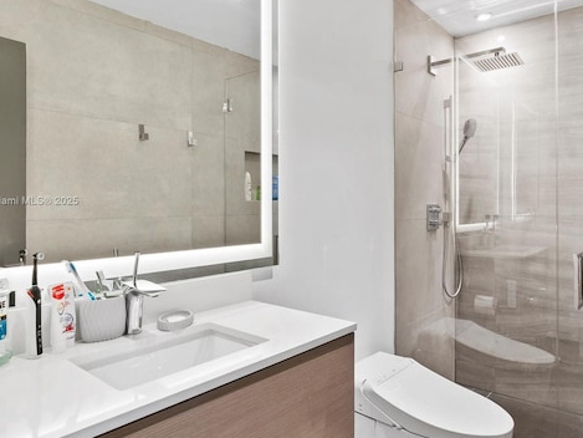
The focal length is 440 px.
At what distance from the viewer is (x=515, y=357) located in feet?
6.53

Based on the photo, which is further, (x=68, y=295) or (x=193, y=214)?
(x=193, y=214)

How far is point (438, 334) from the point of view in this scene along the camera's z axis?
2169 millimetres

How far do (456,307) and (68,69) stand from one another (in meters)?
1.91

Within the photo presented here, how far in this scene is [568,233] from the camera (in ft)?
6.46

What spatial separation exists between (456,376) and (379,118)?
1.30 meters

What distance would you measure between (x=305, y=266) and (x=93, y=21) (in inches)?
39.1

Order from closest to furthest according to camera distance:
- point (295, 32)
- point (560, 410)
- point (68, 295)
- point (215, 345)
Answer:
1. point (68, 295)
2. point (215, 345)
3. point (295, 32)
4. point (560, 410)

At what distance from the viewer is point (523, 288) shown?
2.00 m

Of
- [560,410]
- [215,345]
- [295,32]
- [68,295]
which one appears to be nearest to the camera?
[68,295]

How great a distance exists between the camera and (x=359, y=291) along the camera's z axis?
186cm

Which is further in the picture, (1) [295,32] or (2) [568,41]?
(2) [568,41]

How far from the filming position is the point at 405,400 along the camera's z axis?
150 centimetres

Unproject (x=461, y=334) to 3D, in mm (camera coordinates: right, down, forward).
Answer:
(840, 564, 2148)

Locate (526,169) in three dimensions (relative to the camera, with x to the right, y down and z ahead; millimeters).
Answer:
(1080, -226, 1959)

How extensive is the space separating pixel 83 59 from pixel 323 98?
86 cm

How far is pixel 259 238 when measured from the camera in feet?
4.84

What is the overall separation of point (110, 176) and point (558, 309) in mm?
1941

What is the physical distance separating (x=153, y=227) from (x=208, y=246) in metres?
0.18

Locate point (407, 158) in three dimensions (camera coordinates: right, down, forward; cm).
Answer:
(56, -29, 210)

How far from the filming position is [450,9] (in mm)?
2193

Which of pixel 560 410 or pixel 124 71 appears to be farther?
pixel 560 410

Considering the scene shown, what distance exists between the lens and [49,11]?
3.40 ft
